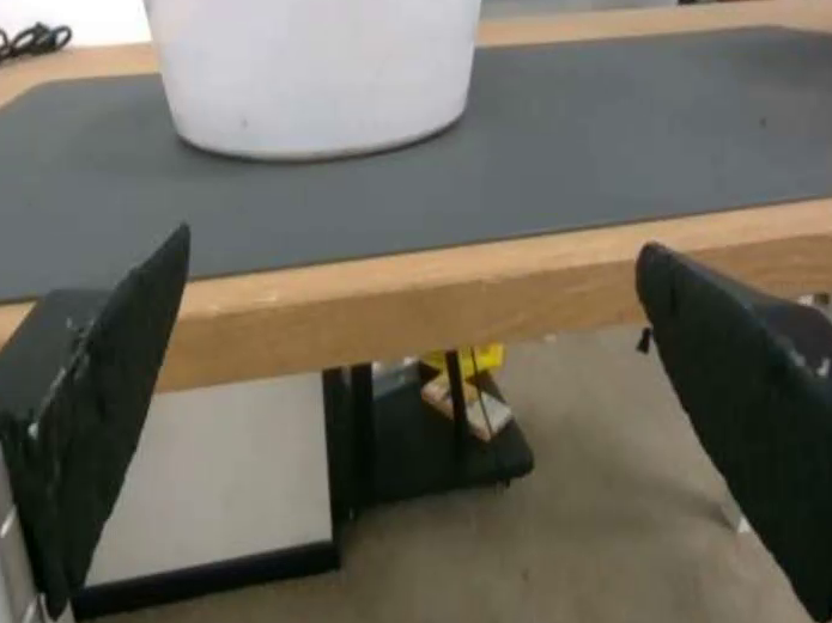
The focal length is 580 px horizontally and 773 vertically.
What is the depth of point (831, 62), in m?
0.490
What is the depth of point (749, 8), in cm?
82.0
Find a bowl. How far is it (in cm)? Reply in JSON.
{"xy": [319, 28], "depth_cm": 29.2}
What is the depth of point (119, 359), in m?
0.098
